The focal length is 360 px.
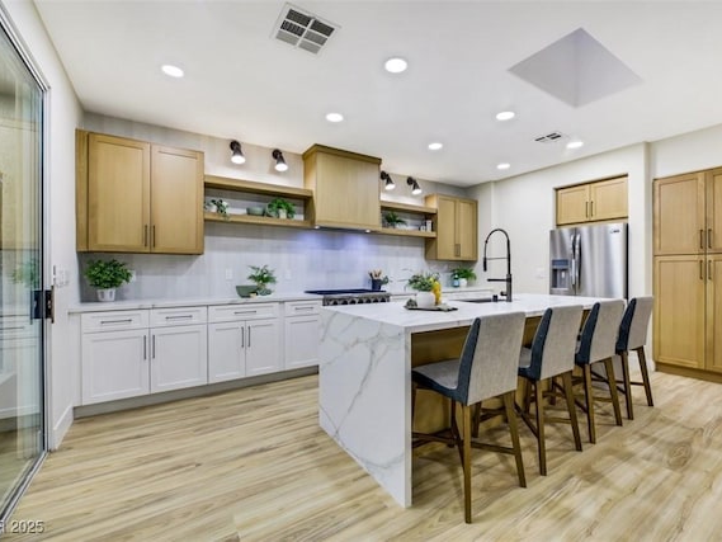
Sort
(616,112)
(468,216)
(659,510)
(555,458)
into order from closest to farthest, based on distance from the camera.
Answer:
(659,510)
(555,458)
(616,112)
(468,216)

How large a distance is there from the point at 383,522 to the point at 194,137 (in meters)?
3.92

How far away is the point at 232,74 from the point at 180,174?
127cm

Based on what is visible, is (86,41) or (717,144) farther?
(717,144)

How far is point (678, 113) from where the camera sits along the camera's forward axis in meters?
3.21

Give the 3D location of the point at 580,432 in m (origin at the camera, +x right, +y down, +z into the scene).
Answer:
(1.59, 1.16, 2.49)

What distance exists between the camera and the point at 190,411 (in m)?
3.09

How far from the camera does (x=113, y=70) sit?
8.90 feet

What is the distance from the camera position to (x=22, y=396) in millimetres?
2111

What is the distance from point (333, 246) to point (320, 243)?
19cm

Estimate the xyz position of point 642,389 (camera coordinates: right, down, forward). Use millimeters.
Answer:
(2813, 1176, 3414)

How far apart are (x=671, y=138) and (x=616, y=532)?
4193 millimetres

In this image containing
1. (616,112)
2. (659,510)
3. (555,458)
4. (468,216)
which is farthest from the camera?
(468,216)

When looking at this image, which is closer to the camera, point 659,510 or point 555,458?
point 659,510

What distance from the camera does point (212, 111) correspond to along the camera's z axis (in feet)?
11.0

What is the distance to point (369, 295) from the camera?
172 inches

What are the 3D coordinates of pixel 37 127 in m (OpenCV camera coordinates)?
(-1.98, -0.88, 2.29)

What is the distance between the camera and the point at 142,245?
3.39m

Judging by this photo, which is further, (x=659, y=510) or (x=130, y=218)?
(x=130, y=218)

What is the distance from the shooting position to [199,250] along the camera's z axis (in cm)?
363

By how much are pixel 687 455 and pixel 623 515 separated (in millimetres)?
954

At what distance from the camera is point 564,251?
4653 mm

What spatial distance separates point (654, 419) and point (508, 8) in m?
3.11
